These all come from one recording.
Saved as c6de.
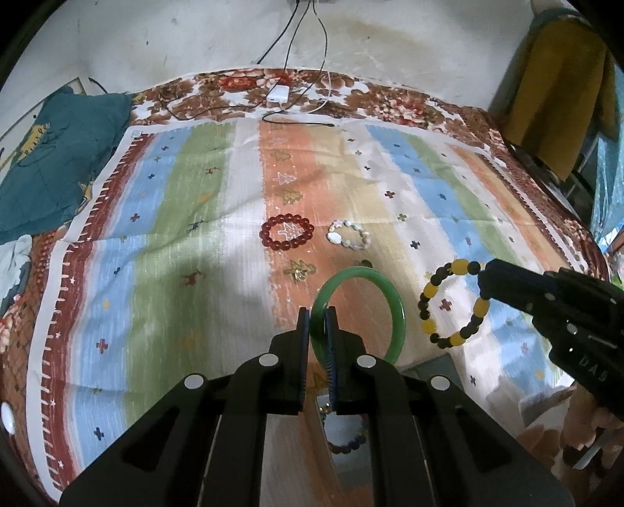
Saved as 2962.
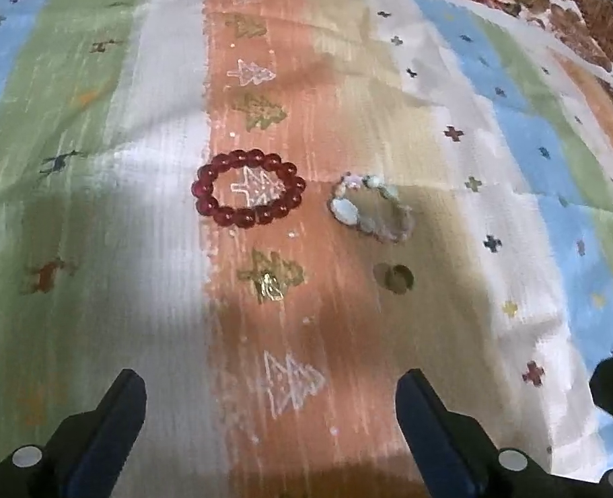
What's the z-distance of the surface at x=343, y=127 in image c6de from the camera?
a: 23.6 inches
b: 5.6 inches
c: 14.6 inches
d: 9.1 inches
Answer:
a
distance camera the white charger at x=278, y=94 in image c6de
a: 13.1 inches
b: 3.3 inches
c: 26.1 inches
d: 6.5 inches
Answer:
c
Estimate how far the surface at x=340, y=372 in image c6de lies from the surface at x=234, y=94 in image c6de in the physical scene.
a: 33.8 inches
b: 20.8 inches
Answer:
a
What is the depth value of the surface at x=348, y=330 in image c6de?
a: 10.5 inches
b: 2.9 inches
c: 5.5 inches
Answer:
a
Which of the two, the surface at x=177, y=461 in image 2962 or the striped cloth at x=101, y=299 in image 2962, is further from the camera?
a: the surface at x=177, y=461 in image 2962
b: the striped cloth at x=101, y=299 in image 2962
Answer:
b
